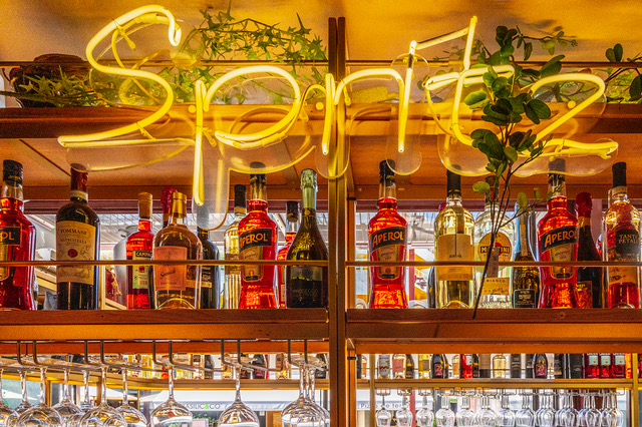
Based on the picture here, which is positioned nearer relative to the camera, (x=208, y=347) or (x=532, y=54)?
(x=208, y=347)

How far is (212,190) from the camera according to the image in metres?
1.42

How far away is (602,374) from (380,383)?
122 centimetres

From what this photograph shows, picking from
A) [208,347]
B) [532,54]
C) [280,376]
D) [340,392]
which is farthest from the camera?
[280,376]

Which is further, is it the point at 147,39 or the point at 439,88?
the point at 147,39

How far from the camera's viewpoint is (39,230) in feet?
11.9

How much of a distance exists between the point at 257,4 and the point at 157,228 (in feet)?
7.56

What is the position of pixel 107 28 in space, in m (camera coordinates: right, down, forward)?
(-0.43, -0.37, 1.29)

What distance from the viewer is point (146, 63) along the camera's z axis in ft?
4.48

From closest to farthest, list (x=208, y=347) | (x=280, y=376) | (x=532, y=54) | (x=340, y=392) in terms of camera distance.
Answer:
(x=340, y=392), (x=208, y=347), (x=532, y=54), (x=280, y=376)

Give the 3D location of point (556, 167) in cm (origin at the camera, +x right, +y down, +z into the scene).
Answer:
(51, -10, 141)

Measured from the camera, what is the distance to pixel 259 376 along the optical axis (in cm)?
303

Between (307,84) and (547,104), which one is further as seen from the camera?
(307,84)

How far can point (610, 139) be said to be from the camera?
1.35 meters

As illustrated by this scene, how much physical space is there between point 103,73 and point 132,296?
58 cm

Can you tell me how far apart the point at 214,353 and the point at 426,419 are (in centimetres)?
149

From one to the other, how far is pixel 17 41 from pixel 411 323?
1.48 meters

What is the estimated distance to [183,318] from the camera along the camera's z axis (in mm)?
1260

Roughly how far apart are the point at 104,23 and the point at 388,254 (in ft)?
3.55

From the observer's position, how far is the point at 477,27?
1.86 m

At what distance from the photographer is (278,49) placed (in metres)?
1.96

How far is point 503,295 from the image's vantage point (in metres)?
1.64

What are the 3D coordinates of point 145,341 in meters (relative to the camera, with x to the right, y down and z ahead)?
(-0.42, 0.30, 1.53)
